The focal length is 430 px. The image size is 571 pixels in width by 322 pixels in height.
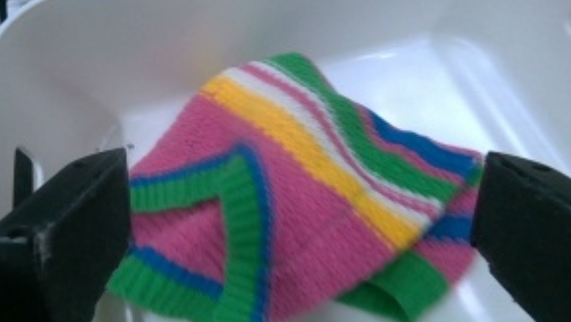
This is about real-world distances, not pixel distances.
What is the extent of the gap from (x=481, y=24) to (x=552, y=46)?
4.7 cm

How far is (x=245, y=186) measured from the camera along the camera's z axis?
0.189 meters

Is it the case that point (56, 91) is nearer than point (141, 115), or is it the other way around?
point (56, 91)

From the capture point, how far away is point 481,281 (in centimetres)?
21.6

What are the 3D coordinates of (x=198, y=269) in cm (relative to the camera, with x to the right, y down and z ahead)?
(-3.9, 4.9, 19.2)

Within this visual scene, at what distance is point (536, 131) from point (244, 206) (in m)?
0.179

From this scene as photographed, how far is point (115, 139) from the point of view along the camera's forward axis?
0.254 m

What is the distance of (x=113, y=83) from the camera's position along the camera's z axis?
240 mm

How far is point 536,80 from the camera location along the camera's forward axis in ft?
0.834

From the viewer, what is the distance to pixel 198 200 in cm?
20.8

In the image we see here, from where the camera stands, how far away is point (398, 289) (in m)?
0.205

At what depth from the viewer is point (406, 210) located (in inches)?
7.67

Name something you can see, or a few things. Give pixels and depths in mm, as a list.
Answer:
- bin [394,4]: 264 mm
- cloth [305,202]: 185 mm

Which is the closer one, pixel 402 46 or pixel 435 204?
pixel 435 204

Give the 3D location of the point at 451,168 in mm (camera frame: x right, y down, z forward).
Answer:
(80, 4, 213)

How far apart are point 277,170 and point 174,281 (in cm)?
6.8

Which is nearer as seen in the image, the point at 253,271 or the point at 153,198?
the point at 253,271

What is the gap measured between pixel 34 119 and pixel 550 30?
0.879 ft
